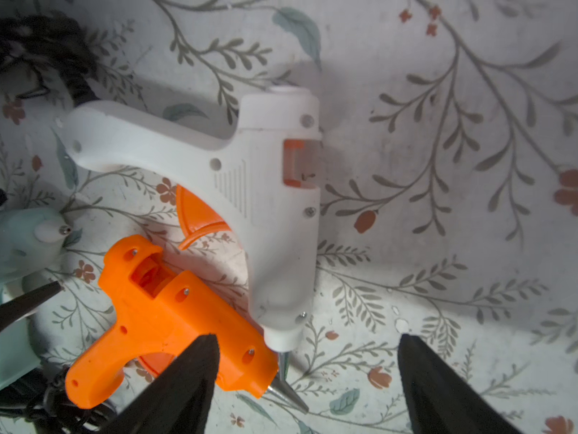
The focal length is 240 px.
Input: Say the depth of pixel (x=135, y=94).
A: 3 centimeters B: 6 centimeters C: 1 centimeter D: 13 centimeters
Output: D
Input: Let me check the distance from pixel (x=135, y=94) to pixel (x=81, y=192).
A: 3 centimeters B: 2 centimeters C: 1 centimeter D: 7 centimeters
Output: D
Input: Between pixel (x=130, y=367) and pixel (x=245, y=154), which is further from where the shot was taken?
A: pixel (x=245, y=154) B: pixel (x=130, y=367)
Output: B
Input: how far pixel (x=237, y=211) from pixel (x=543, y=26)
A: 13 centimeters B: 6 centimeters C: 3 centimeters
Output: A
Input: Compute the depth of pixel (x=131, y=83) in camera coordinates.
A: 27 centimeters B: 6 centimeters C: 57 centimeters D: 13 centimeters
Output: D
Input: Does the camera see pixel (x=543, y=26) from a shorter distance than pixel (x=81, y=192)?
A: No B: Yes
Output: B
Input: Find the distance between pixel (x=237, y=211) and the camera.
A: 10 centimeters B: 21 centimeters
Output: A
